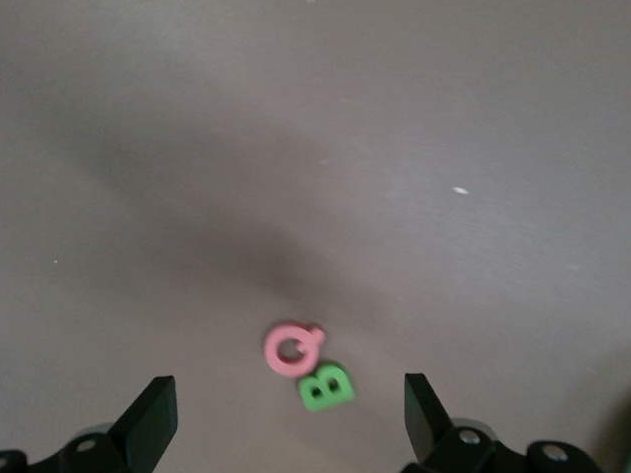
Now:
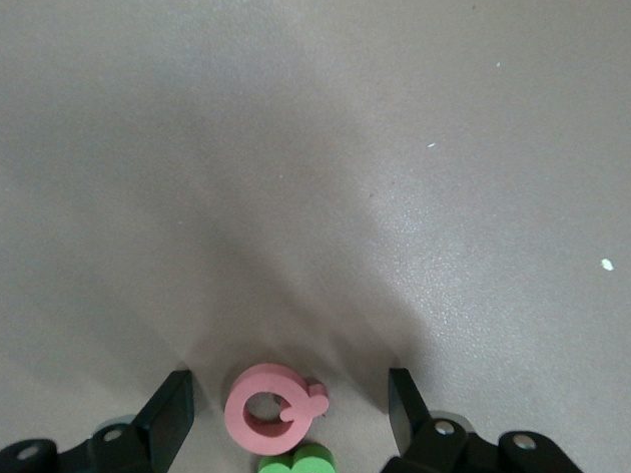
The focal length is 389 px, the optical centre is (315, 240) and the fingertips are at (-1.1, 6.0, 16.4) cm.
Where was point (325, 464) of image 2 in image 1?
[336, 369]
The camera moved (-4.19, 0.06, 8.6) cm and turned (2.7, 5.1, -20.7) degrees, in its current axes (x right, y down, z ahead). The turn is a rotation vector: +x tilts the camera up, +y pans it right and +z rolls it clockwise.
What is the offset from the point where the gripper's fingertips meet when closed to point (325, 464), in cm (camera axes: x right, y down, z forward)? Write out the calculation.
In image 1: (336, 369)
Lens distortion: small
With the camera's turn undone = (336, 369) rotated by (-2.7, -5.1, 20.7) degrees = (251, 383)
Disparity in y = 383 - 464 = -81 px
Pixels from centre = 383 - 240 = 143 px
Depth = (focal length × move down - pixels from centre × move ahead) / disparity = (389 × 0.06 - 143 × 8.6) / (-81) = (23.34 - 1229.8) / (-81) = -1206.46 / (-81) = 14.9 cm
Right of the camera = (x - centre x) × depth / focal length = (325 - 315) × 14.9 / 389 = 0.4 cm
Down from the camera = (y - centre y) × depth / focal length = (464 - 240) × 14.9 / 389 = 8.6 cm
Offset = (right, down, depth) - fingertips = (0.4, 8.6, 14.9) - (-1.1, 6.0, 16.4) = (1.5, 2.6, -1.5) cm
Between the fingers? no
